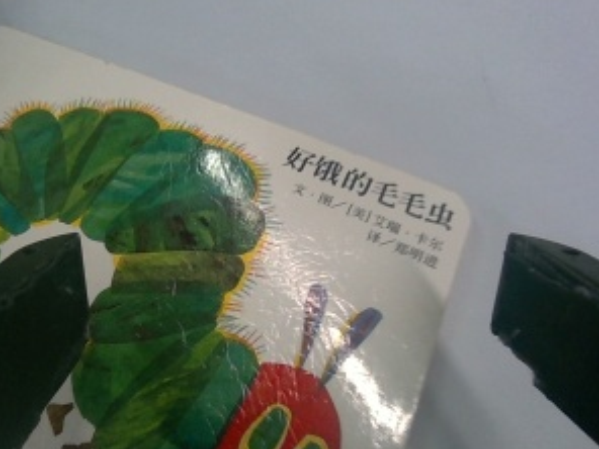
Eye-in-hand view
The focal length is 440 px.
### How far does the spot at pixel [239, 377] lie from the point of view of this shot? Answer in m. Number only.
0.104

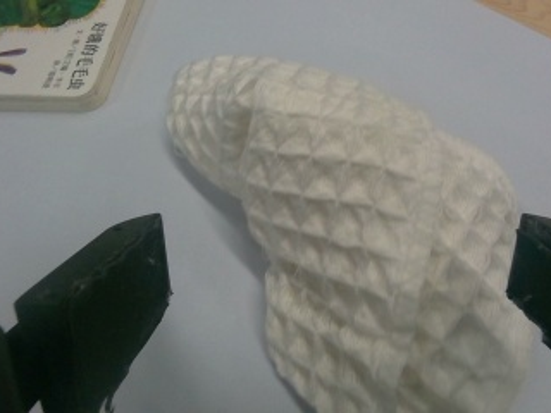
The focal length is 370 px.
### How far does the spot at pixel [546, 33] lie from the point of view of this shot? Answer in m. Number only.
0.244

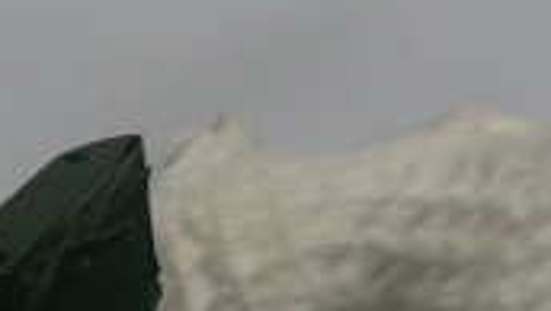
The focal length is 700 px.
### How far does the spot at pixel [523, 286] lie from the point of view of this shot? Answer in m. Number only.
0.173

